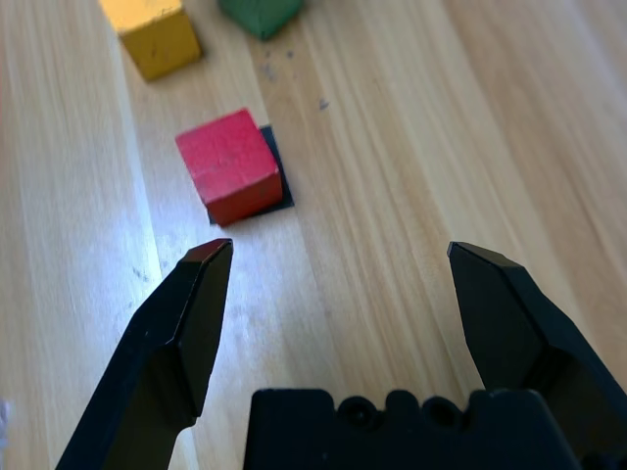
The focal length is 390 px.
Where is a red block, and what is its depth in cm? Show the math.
Pixel: (227, 156)
Endpoints: (212, 122), (253, 213)
Apparent span = √((253 − 212)² + (213 − 122)²) = 100 px
Real span ≈ 5.2 cm
Distance from the camera = focal length × real span ÷ apparent span = 390 × 5.2 ÷ 100 = 20.3 cm
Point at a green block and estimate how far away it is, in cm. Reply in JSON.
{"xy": [262, 17], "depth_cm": 24.1}
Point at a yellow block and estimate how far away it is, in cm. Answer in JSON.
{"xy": [155, 31], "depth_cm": 21.8}
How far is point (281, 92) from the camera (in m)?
0.245
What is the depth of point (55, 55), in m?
0.250
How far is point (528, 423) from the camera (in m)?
0.055
